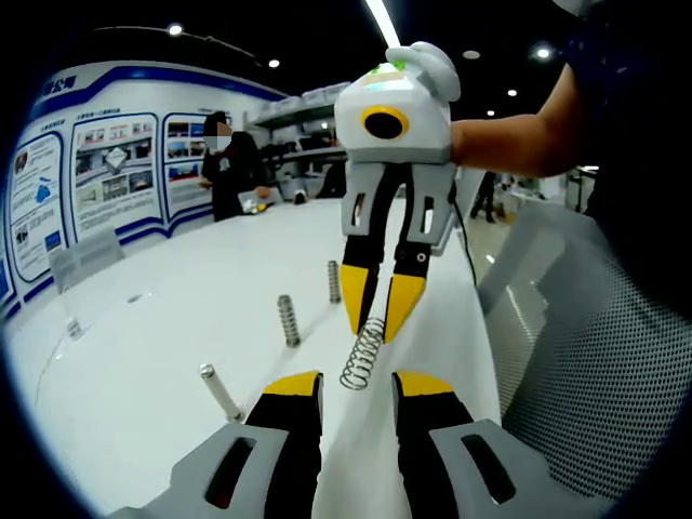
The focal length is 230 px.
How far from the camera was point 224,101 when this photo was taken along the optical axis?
186.6cm

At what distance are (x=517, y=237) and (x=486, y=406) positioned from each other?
0.246m

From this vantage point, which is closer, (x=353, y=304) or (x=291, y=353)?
(x=353, y=304)

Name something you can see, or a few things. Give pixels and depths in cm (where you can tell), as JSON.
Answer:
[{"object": "mesh chair", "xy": [584, 358]}, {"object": "bare pin", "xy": [218, 393], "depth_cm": 12.4}, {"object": "person", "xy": [233, 162], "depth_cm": 141.4}, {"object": "spring", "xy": [362, 350]}]

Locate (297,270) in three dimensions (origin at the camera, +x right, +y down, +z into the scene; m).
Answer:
(-0.103, 0.009, 0.426)

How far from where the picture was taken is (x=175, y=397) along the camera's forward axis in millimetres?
144

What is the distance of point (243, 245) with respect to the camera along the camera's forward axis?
615 mm

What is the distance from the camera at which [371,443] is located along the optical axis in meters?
0.127

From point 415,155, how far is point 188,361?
11.66 inches

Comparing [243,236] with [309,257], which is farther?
[243,236]

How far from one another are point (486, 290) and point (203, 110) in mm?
2854

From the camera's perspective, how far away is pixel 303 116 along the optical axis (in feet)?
7.357

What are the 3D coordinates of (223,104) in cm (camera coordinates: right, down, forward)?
(-151.8, -190.1, 187.1)

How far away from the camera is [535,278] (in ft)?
0.735

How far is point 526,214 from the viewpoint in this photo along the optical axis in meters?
0.263

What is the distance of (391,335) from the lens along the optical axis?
5.63 inches

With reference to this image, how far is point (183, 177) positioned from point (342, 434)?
2.540m

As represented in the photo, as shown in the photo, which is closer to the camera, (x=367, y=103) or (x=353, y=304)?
(x=367, y=103)
